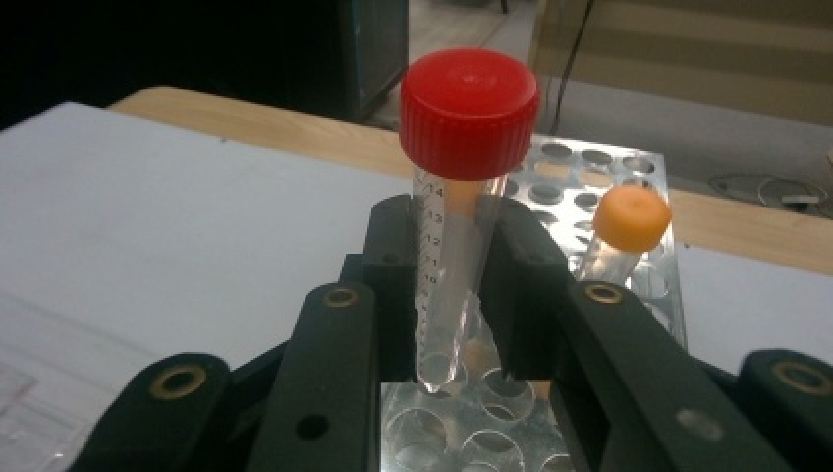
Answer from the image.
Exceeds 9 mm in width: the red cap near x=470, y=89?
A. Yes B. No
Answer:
A. Yes
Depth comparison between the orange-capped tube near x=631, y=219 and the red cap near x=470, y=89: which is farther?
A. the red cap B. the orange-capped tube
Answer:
B. the orange-capped tube
